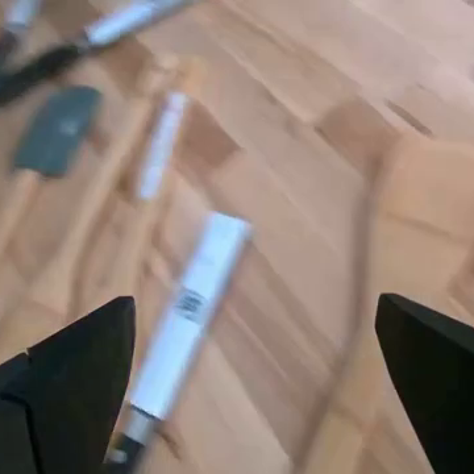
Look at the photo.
**Suppose the camera were aimed squarely at the knife at pixel (190, 303). Which way, left or right, should it pan to center the wooden spoon at pixel (425, 198)? Format: JSON**
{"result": "right"}

**Excluding the object nearer the left edge of the view, which one remains, the knife at pixel (190, 303) or the wooden spoon at pixel (425, 198)? Format: JSON**
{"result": "the wooden spoon"}

